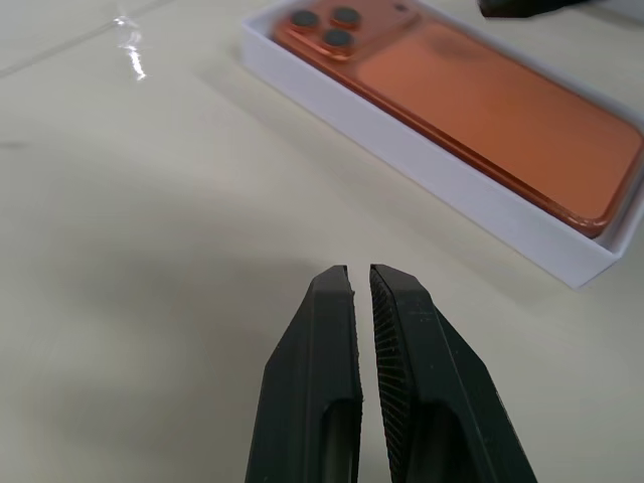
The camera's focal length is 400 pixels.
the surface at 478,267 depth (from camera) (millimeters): 149
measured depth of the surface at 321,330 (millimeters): 68
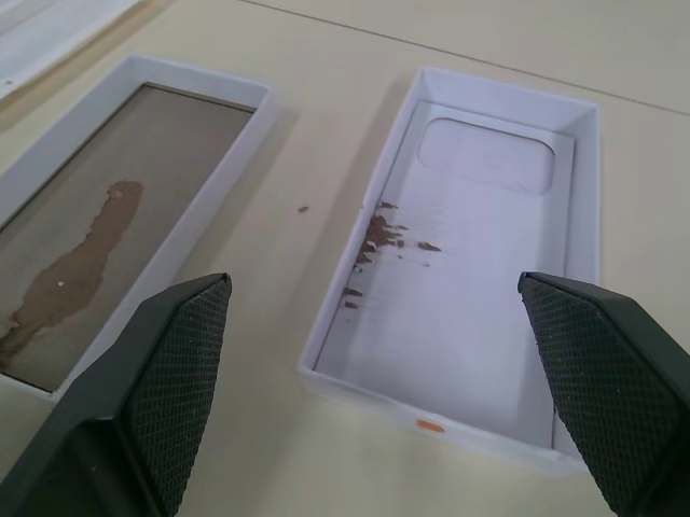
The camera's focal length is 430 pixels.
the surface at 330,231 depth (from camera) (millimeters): 184
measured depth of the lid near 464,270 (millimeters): 181
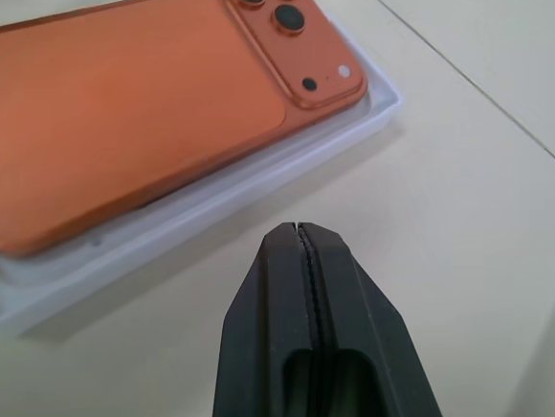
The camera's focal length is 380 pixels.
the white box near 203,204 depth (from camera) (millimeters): 143
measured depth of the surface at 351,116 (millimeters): 185
